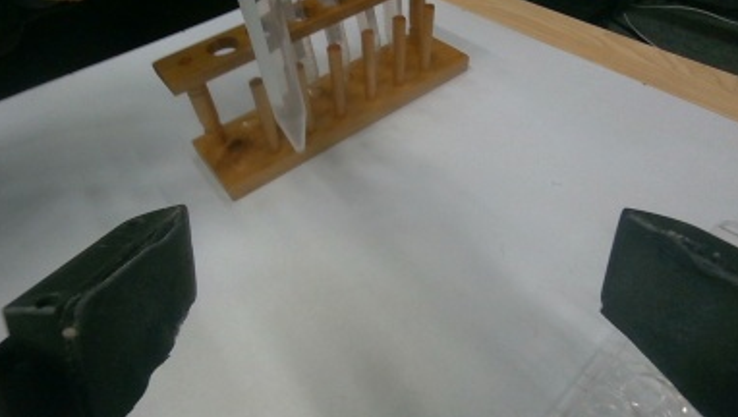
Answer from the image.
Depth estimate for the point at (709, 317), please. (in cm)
I'd estimate 6.6 centimeters.
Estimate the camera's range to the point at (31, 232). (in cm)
Estimated at 28.9 centimeters.
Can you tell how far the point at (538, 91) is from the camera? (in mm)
357 millimeters from the camera.
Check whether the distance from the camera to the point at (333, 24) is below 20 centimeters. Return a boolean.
false
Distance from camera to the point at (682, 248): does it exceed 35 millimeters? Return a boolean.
true
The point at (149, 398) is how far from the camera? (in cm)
Depth: 21.4 centimeters.
